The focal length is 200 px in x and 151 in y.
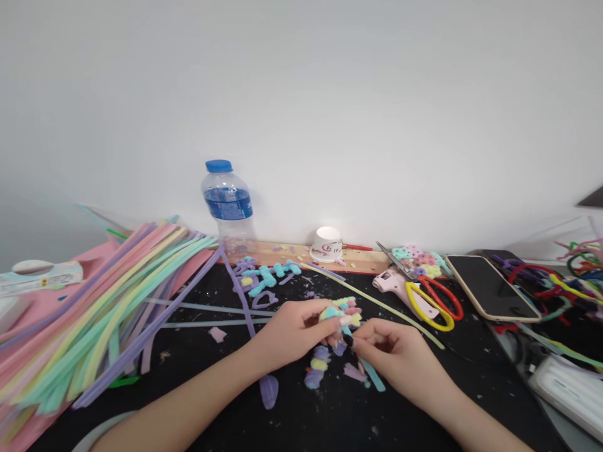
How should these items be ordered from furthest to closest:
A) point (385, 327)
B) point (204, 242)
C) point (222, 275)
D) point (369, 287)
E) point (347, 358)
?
point (204, 242) → point (222, 275) → point (369, 287) → point (347, 358) → point (385, 327)

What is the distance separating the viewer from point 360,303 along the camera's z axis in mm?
313

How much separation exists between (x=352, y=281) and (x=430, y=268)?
15.8 centimetres

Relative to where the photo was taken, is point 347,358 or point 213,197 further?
point 213,197

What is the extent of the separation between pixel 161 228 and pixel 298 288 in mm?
290

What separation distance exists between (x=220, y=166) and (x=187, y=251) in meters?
0.215

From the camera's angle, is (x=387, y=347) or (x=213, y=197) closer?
(x=387, y=347)

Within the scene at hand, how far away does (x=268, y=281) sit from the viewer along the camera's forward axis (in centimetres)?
34.0

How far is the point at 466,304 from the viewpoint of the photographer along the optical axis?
1.001 feet

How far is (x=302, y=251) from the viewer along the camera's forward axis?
42.4cm

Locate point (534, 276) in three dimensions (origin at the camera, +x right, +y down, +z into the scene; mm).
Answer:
(419, 123, 297)

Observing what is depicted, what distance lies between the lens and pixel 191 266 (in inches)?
15.22

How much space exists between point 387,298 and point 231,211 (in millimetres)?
316

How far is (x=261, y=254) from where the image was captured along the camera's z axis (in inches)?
16.65

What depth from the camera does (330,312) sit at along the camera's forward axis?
0.234m

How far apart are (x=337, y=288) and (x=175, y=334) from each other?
236 mm

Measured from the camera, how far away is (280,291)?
1.103 feet

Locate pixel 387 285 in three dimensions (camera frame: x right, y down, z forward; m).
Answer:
(0.147, 0.134, 0.319)

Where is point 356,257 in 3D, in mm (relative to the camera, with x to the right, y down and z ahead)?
(118, 91, 407)

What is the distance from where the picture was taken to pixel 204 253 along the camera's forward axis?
417 mm

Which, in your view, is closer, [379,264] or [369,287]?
[369,287]

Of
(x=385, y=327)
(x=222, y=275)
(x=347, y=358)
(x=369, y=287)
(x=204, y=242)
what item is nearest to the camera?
(x=385, y=327)

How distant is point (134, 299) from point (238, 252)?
0.553ft
